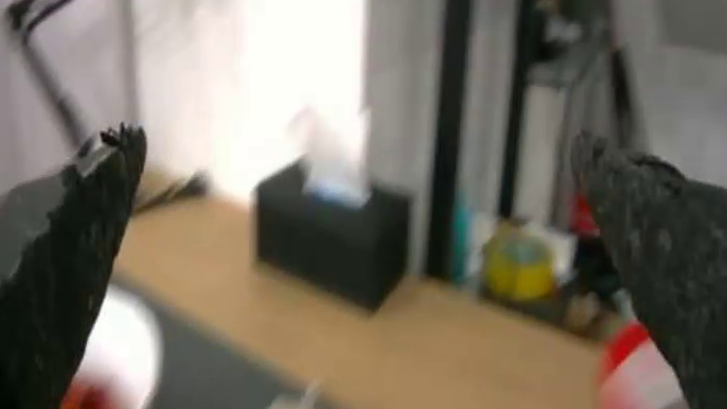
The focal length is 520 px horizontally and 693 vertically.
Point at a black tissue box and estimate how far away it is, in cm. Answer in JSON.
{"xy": [341, 248], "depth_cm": 66.5}
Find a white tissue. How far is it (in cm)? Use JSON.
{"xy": [332, 137], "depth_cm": 69.9}
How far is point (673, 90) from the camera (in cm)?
233.3
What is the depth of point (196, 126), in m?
0.961
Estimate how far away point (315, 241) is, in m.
0.685
